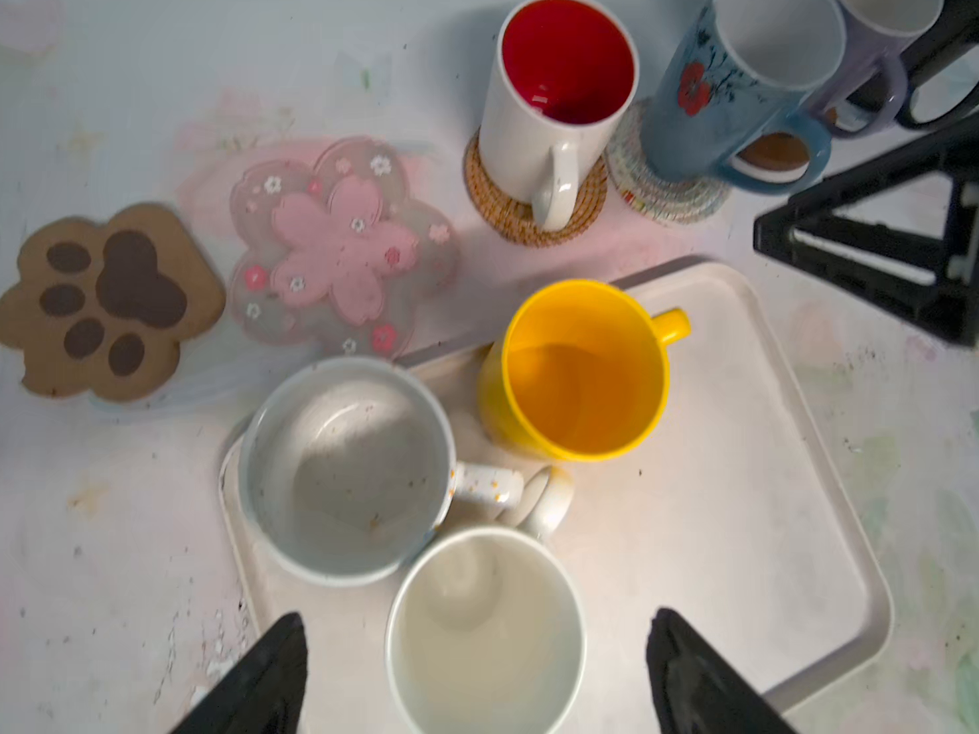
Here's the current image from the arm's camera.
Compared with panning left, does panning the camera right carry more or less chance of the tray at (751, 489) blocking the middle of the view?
More
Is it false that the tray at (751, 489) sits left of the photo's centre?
Yes
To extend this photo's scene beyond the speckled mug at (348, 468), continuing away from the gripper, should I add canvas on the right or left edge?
Left
